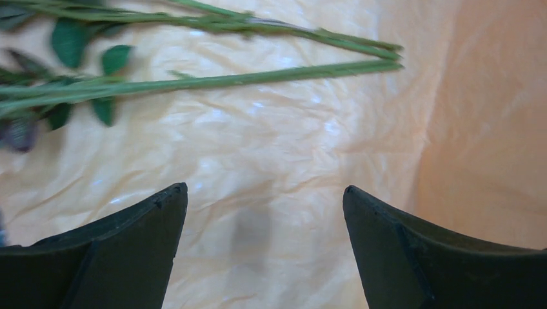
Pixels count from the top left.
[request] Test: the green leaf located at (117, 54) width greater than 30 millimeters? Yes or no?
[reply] No
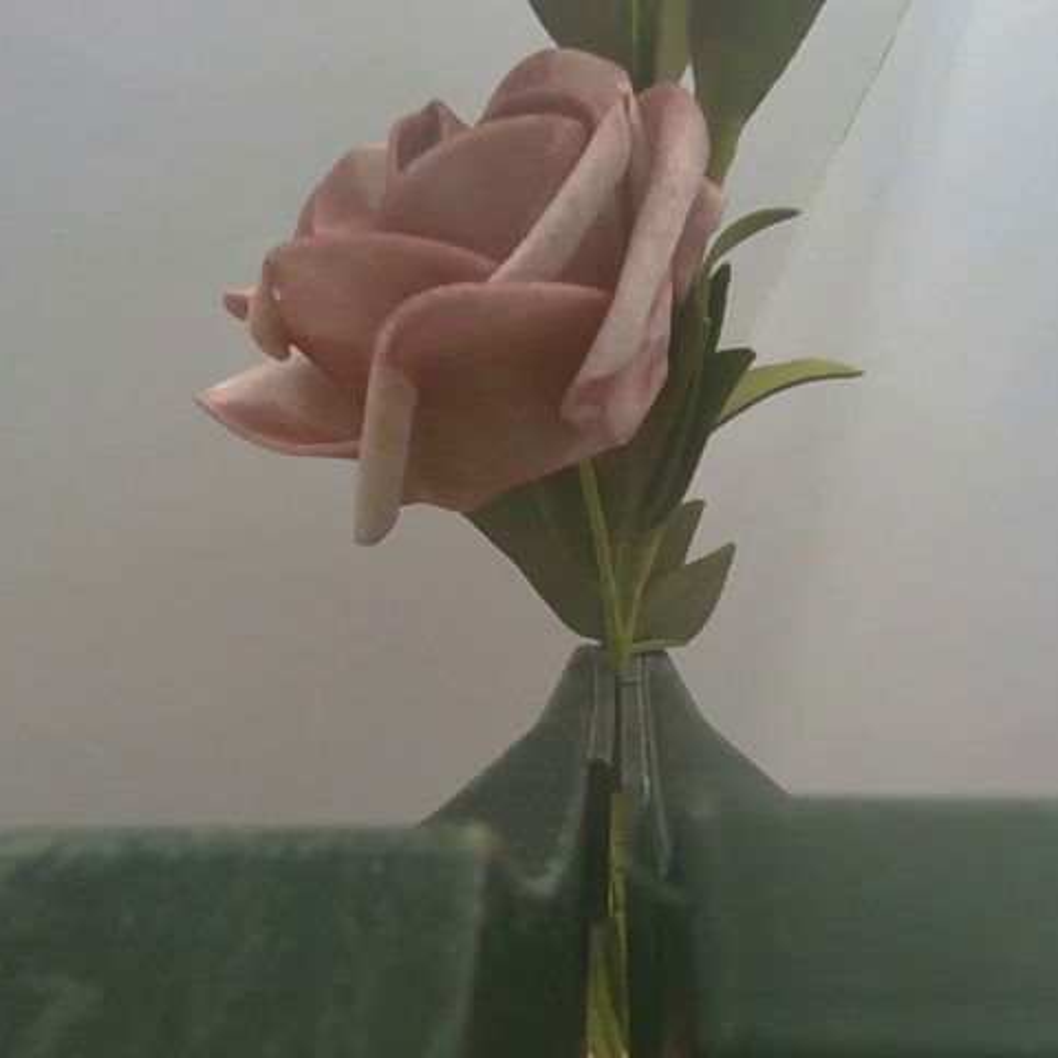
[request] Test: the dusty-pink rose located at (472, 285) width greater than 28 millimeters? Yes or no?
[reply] Yes
